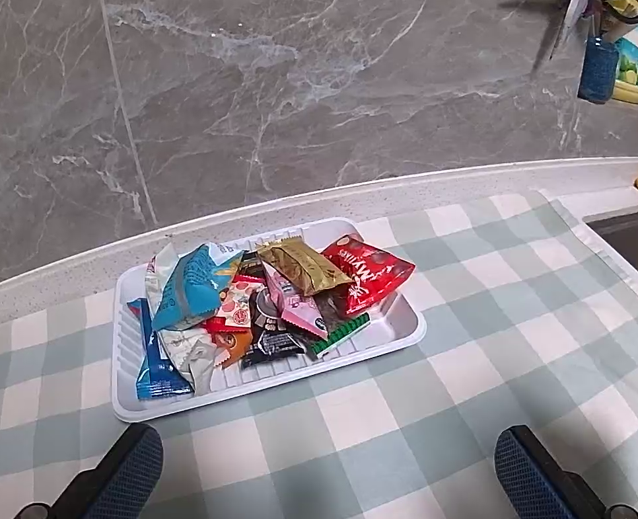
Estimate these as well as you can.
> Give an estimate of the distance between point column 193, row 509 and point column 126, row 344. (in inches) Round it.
about 8 inches
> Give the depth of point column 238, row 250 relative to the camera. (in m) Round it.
about 0.52 meters
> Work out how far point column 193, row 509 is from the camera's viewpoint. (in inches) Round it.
about 11 inches
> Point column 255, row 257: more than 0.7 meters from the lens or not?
no
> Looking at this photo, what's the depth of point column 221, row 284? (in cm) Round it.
about 40 centimeters
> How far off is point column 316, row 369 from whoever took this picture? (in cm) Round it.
about 36 centimeters
